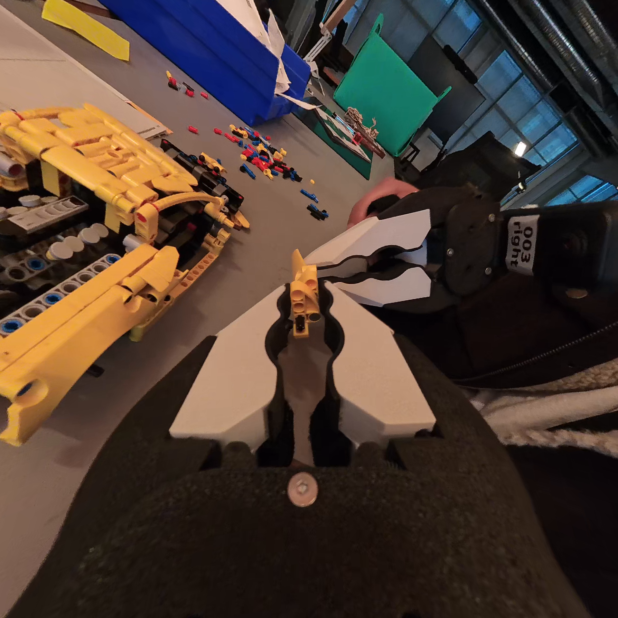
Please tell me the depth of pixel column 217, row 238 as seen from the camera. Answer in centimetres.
It's 20.9 cm away.

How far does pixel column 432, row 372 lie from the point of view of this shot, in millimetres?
Approximately 80 mm.

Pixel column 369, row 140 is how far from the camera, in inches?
40.0 in.

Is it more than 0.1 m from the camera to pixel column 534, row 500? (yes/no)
Yes.

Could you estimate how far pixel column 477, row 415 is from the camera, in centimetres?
I'd say 6.8 cm.

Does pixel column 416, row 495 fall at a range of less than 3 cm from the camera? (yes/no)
No.

